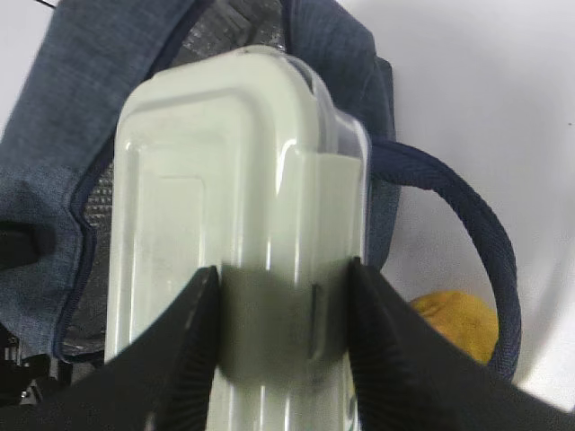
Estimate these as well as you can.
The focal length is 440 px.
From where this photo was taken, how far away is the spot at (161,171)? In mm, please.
about 132 millimeters

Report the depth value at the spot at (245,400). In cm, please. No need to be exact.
about 11 centimeters

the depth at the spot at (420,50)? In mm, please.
about 326 millimeters

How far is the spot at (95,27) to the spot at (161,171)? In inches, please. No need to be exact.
about 4 inches

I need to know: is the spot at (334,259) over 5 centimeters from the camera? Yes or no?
yes

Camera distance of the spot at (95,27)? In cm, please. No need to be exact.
about 20 centimeters

